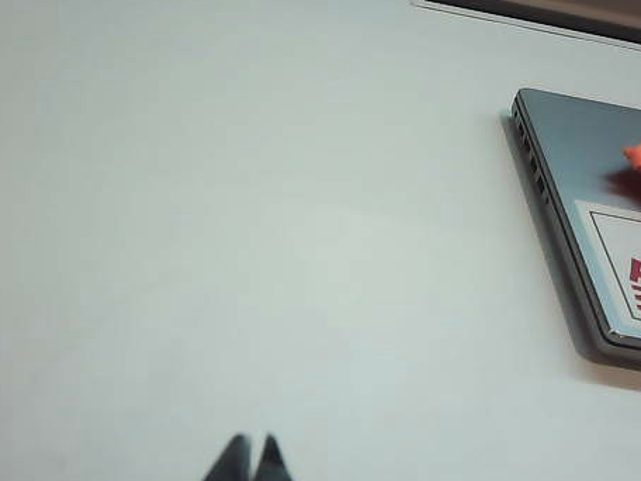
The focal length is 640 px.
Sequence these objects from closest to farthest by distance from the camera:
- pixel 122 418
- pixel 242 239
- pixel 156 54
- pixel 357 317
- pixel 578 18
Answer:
pixel 122 418 → pixel 357 317 → pixel 242 239 → pixel 156 54 → pixel 578 18

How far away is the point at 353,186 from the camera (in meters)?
0.356

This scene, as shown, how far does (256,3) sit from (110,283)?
1.102 feet

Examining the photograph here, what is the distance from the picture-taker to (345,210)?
1.112 feet

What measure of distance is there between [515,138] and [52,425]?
33.5 centimetres

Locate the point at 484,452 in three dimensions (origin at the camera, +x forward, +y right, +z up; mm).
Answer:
(245, 61, -79)

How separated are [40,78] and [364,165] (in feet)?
0.662

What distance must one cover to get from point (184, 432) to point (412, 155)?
0.749 ft

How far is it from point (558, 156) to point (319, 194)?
0.149 metres

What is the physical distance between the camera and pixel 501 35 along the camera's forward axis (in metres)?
0.576

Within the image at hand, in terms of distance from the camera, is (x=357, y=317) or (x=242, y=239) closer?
(x=357, y=317)

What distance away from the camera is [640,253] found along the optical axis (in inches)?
12.69

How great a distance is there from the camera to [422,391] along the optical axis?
260mm

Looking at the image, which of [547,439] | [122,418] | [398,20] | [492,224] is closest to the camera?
[122,418]

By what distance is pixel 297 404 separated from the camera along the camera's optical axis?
0.245 metres

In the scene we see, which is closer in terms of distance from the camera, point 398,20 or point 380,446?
point 380,446

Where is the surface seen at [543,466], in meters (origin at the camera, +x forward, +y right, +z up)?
(0.246, 0.083, -0.084)

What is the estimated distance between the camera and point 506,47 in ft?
1.828

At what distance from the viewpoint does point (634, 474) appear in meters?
0.250

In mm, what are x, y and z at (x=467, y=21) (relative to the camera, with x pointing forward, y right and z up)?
(586, 137, 204)

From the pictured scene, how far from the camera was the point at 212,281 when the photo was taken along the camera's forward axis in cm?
28.3

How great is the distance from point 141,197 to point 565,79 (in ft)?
1.237

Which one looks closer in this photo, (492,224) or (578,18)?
(492,224)
